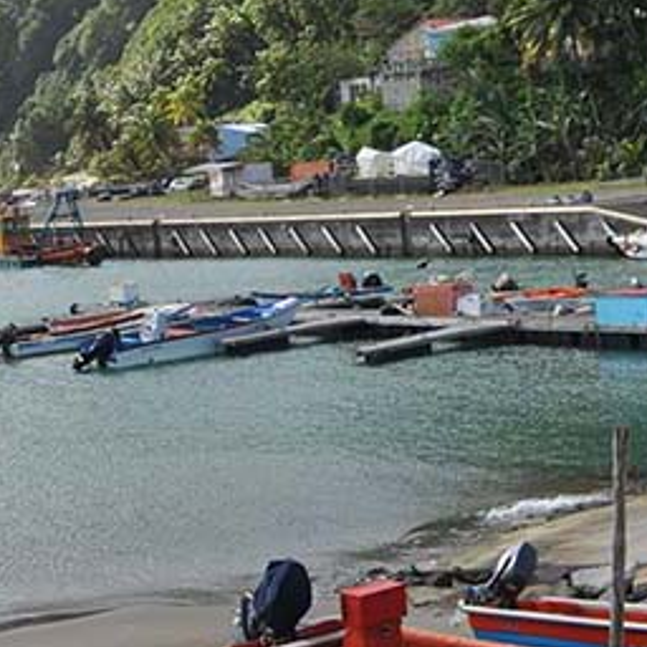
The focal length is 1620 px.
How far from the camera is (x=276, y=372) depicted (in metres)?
45.4

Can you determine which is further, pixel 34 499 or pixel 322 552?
pixel 34 499

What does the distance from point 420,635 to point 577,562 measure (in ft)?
17.5

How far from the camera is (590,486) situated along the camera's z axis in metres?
27.2

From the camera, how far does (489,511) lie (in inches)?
1015

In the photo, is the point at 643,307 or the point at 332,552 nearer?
the point at 332,552

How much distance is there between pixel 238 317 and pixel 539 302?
10185mm

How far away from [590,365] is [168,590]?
20166 millimetres

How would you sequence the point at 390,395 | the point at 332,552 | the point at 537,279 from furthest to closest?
the point at 537,279 → the point at 390,395 → the point at 332,552

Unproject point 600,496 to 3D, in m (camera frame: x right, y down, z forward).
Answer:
(4.41, 2.76, 25.62)

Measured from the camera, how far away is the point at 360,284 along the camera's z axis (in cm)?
6168

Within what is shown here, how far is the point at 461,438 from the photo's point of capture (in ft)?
107

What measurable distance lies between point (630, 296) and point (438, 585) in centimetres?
2479

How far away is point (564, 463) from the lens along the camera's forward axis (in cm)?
2924

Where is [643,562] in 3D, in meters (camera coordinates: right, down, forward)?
(3.62, 2.71, 18.17)

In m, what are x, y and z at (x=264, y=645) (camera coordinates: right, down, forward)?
(-0.53, 2.94, 14.86)

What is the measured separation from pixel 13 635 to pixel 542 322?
26.8 meters

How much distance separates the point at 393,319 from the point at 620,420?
1771cm

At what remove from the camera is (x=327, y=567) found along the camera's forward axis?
23.3 m

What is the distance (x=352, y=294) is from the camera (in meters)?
55.4

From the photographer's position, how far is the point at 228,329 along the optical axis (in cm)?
5099

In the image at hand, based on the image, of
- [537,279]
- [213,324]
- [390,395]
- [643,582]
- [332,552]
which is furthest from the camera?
[537,279]
